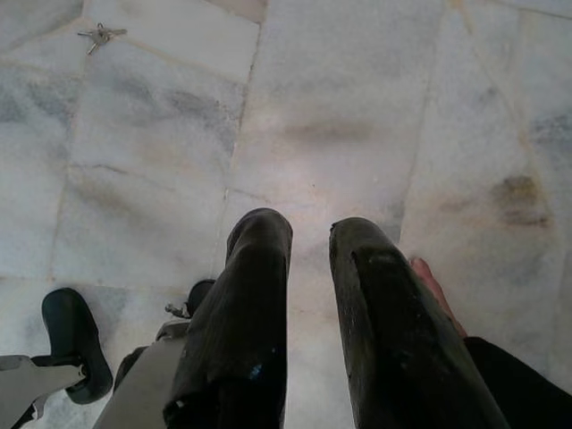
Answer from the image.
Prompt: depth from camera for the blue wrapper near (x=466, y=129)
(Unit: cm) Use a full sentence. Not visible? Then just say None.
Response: None

